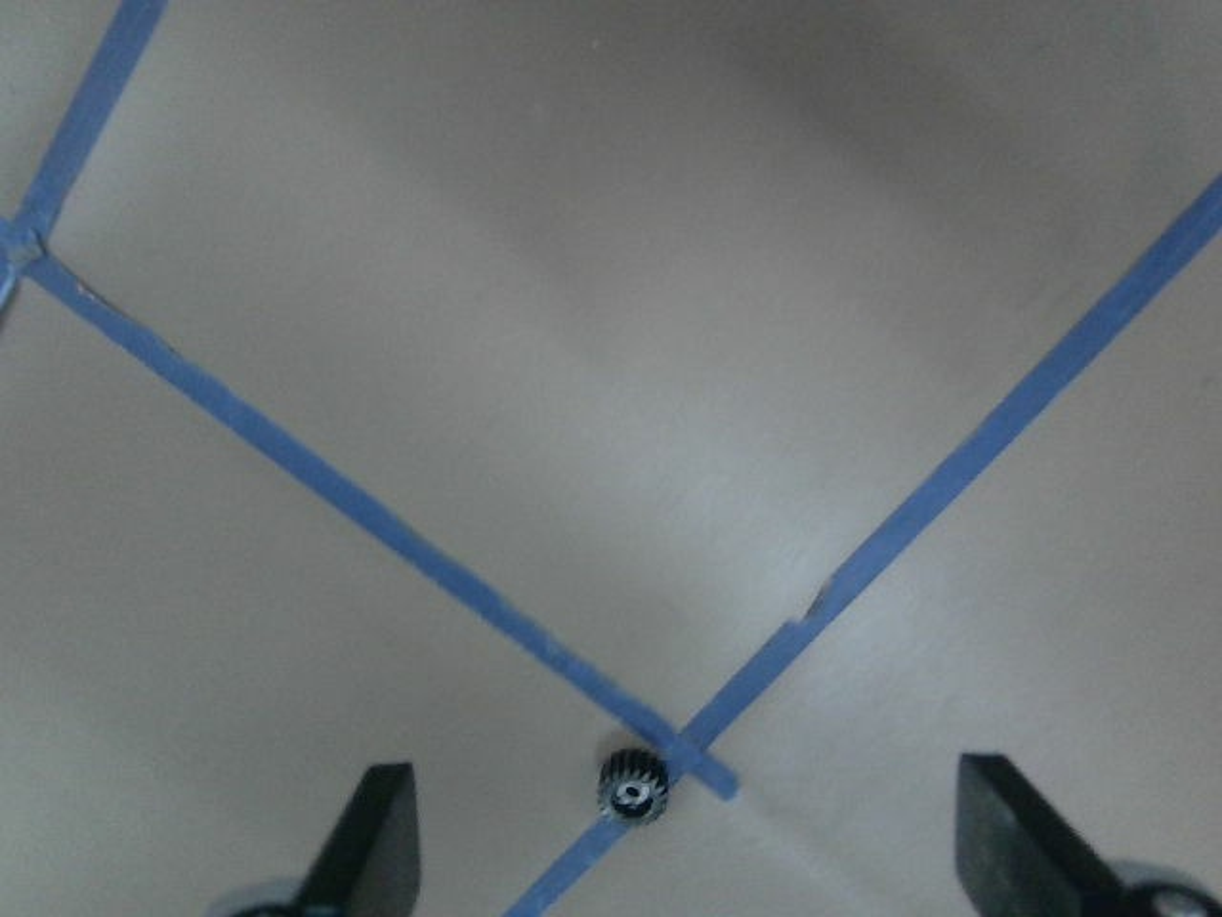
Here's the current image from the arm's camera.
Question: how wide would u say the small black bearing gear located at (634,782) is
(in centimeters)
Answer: 2.2 cm

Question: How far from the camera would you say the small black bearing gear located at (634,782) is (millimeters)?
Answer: 280 mm

